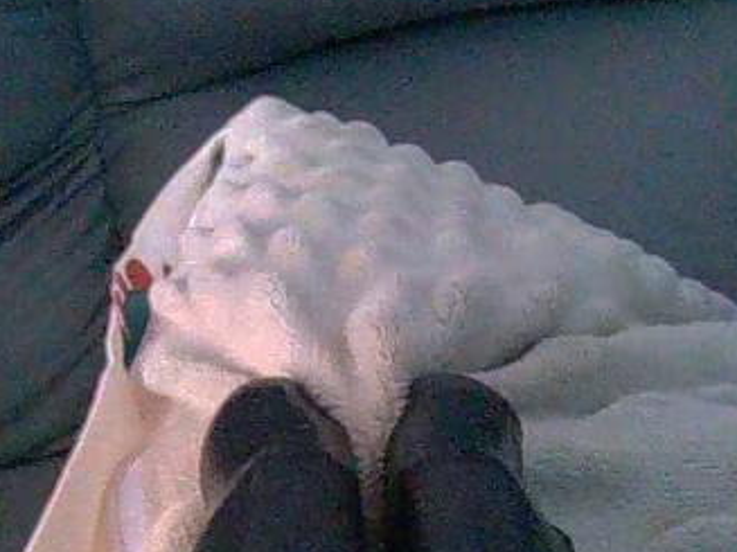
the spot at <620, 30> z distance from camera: 0.601 m
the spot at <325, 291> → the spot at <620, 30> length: 0.531 m
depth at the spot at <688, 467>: 0.112 m
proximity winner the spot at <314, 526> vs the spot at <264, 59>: the spot at <314, 526>
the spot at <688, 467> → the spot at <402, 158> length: 0.095 m
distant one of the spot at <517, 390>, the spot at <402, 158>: the spot at <402, 158>
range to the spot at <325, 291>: 0.120 m
